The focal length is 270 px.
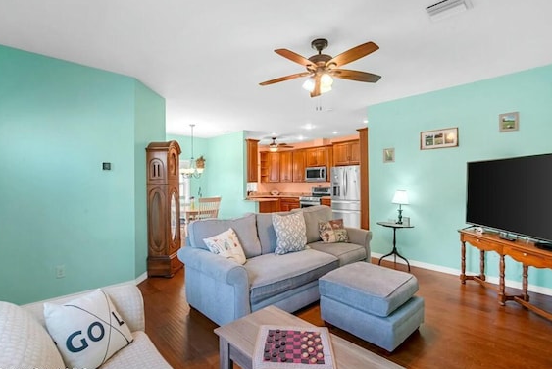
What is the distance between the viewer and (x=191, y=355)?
6.80 ft

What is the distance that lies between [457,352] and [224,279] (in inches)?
76.7

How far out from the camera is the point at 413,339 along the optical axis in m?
2.34

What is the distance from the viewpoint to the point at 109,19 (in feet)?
6.96

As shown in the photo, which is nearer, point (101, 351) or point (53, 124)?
point (101, 351)

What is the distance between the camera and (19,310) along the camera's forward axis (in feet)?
3.75

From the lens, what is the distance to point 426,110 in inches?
162

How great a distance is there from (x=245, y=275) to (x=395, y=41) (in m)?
2.56

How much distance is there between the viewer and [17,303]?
2.65m

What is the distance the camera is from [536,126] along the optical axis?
10.7 ft

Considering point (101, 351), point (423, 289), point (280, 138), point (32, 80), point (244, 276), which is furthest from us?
point (280, 138)

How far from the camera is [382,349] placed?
2166 millimetres

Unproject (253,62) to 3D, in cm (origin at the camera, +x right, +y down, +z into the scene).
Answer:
(-25, -135, 293)

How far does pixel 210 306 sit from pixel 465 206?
3592mm

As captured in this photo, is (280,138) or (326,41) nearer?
(326,41)

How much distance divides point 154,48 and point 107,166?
1.53 meters

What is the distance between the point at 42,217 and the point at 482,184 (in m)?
5.02

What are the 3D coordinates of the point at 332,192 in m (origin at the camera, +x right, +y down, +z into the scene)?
(1.36, 0.20, 6.45)

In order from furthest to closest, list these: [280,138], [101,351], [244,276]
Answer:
[280,138]
[244,276]
[101,351]

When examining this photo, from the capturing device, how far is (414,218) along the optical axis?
14.0 feet

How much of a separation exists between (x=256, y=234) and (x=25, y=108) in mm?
2756

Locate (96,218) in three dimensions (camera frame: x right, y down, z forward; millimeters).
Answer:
(-2134, 402, 3104)
